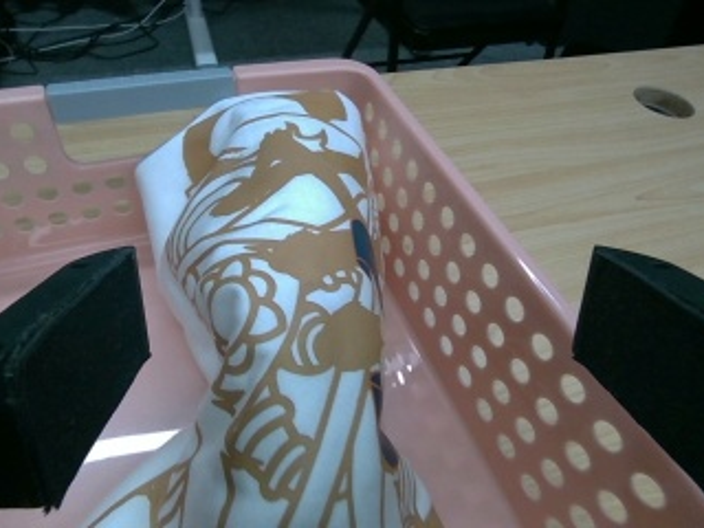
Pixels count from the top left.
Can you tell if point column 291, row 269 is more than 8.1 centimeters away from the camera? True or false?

true

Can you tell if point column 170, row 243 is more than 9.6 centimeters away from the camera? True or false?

true

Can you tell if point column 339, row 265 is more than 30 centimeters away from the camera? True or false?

false

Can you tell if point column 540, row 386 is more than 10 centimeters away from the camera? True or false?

true

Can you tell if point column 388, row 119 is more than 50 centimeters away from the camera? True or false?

false

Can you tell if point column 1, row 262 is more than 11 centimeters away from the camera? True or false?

true

